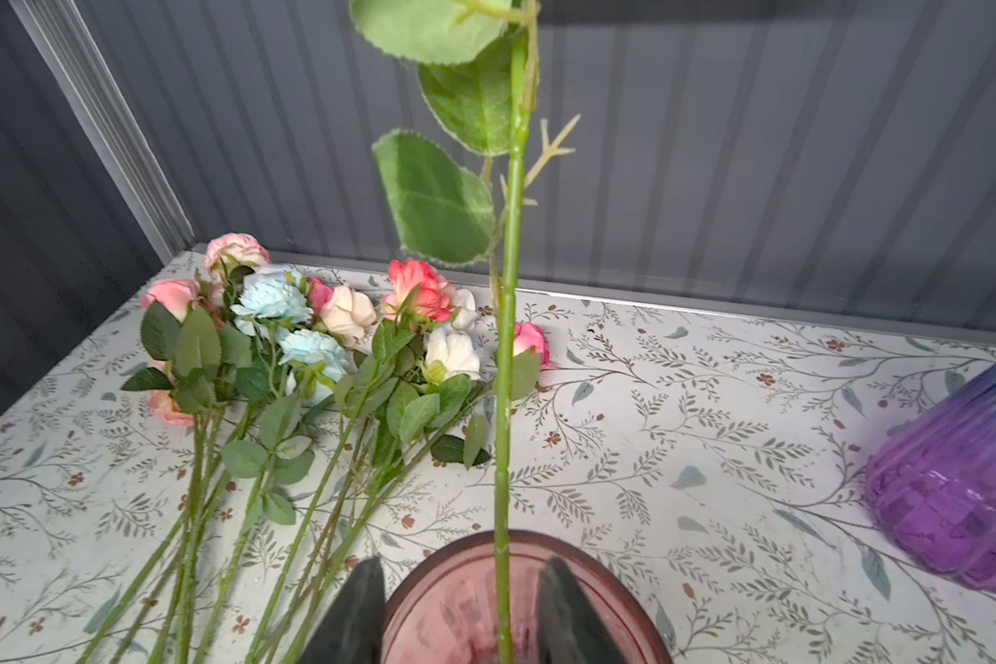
Operator: If both were identical tools, which would look smaller to this wrist camera, the pink vase @ (441, 608) or the white bloom @ (451, 352)?
Robot: The white bloom.
Operator: If a flash went off at the camera, which object would its light reach last, the pink vase @ (441, 608) or the white bloom @ (451, 352)?
Robot: The white bloom.
